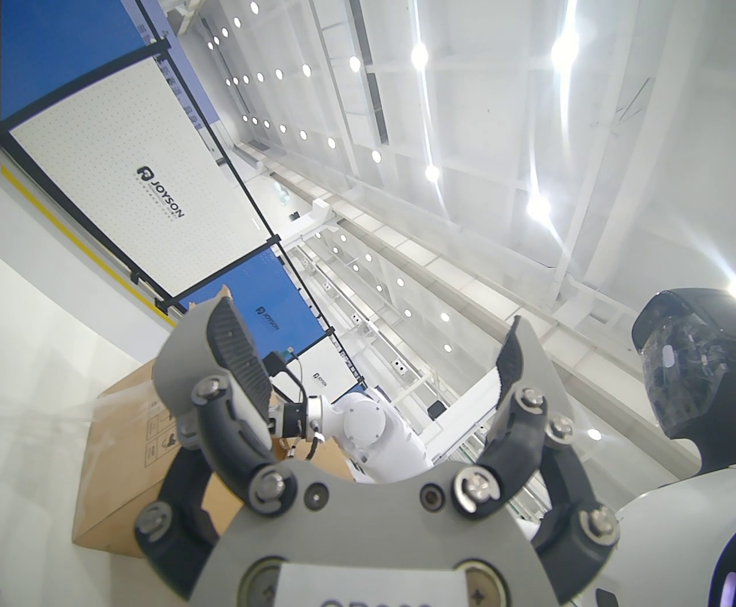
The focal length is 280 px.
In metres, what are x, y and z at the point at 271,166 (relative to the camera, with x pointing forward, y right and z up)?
(10.699, -4.121, 5.420)

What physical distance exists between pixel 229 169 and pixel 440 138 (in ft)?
18.151

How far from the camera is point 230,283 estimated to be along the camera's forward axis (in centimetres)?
256.4

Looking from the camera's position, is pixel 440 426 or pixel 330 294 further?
pixel 330 294

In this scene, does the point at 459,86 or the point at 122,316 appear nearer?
the point at 122,316

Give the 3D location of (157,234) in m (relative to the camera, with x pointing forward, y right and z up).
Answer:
(2.039, -1.682, 0.534)

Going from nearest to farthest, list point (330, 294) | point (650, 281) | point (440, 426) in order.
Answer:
point (650, 281) < point (440, 426) < point (330, 294)

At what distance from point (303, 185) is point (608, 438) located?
469.02 inches

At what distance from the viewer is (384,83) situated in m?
6.265

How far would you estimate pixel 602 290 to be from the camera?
548.0 centimetres

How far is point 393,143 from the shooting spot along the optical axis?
23.979ft

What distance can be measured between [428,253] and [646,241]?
5.159 metres

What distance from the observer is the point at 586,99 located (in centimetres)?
381.1

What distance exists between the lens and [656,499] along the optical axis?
0.280 meters

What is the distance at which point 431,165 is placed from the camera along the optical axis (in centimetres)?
675.0

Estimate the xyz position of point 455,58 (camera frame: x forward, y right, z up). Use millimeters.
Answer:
(4796, 1445, 4501)

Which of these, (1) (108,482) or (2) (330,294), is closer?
(1) (108,482)

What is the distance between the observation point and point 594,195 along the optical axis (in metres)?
4.565

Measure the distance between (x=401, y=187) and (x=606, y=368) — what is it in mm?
6918

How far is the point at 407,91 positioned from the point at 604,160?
4278 mm

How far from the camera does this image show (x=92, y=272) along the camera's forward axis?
1685 millimetres

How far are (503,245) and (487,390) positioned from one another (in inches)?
151.69

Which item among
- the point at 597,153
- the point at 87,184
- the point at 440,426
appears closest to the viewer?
the point at 87,184
